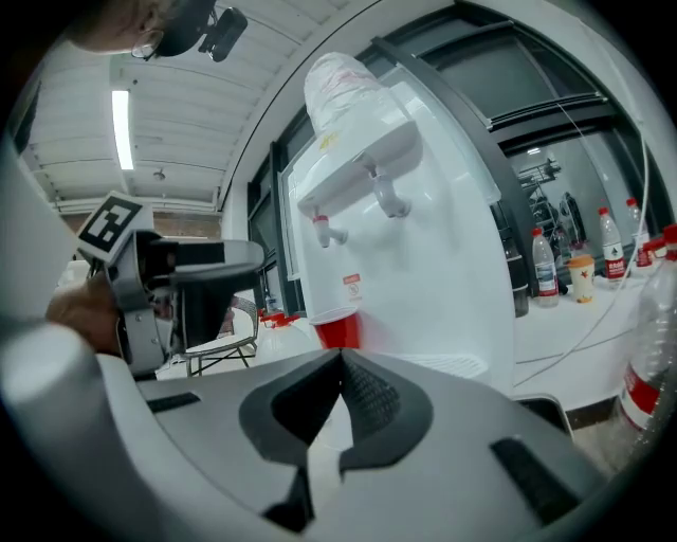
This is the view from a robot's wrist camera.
Find the distance between the surface at (478, 313) and the camera. -> 0.14 meters
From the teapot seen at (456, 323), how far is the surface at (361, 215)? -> teapot not found
How far back from the lens is the cup seen at (339, 330)? -> 0.22 meters
